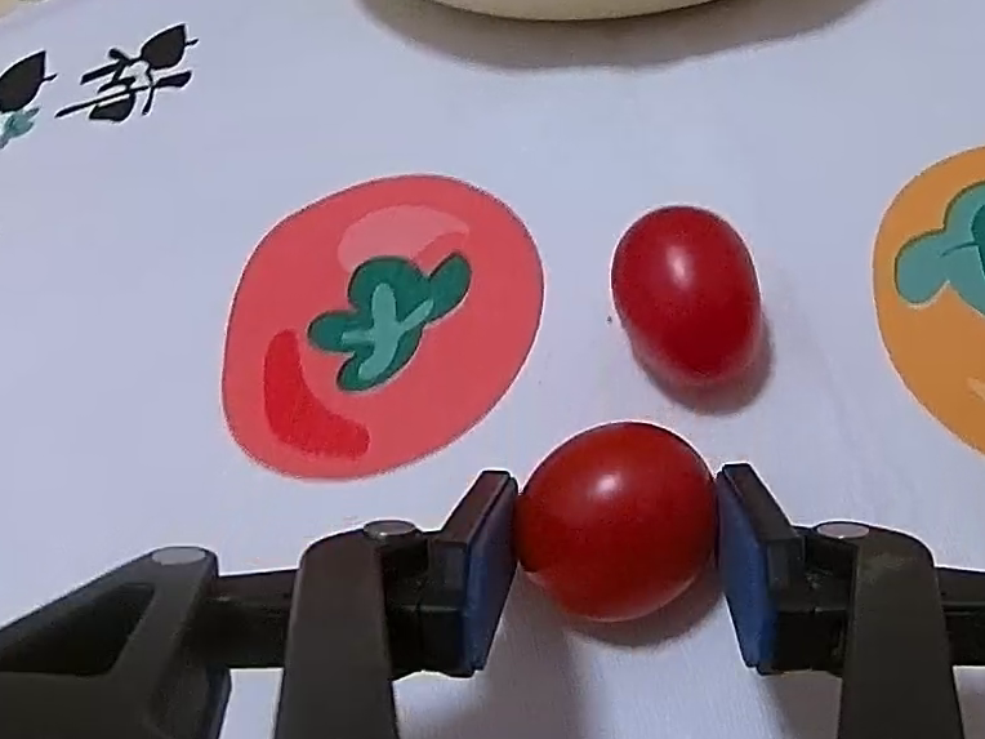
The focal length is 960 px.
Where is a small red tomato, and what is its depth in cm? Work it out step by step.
Pixel: (620, 507)
Endpoints: (545, 589), (694, 450)
Size in pixels = √((694 - 545)² + (589 - 450)²) = 204 px
Physical size ≈ 3.1 cm
Depth = focal length · physical size / size in pixels = 960 · 3.1 / 204 = 14.6 cm
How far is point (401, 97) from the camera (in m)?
0.264
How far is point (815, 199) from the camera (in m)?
0.220
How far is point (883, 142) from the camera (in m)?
0.230
